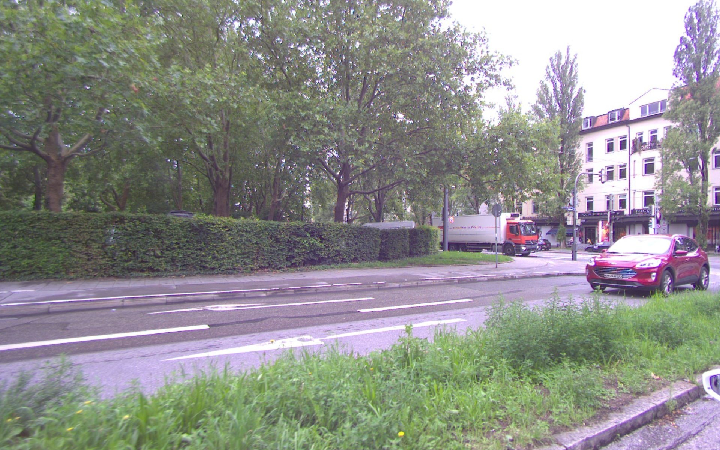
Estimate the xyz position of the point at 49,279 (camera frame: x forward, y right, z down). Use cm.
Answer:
(959, -813, 131)

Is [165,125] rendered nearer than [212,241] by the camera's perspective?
Yes

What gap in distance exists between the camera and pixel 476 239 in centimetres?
3497

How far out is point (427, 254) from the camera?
21769 millimetres

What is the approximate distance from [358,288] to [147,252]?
21.4 ft

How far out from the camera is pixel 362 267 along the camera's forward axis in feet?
47.3

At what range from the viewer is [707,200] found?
45.8m

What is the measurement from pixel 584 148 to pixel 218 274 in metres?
63.9

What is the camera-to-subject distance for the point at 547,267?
1649 centimetres

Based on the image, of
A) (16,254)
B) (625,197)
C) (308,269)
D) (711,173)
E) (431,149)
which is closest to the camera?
(16,254)

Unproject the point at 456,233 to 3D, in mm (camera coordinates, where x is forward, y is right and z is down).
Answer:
(37024, 9451, 565)

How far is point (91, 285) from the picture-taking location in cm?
902

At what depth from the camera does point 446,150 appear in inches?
661

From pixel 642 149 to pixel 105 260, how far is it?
2447 inches

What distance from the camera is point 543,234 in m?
64.1

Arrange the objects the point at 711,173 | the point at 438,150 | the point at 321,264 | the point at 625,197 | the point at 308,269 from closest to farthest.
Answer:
the point at 308,269 → the point at 321,264 → the point at 438,150 → the point at 711,173 → the point at 625,197

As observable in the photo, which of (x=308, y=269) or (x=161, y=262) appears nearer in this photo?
(x=161, y=262)

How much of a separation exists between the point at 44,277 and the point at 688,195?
2138 inches

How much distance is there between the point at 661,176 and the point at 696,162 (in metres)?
7.74

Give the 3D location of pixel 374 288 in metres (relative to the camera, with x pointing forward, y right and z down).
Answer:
(10.64, 0.33, 1.68)

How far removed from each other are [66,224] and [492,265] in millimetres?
15658

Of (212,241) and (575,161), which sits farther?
(575,161)

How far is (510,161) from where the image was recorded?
695 inches
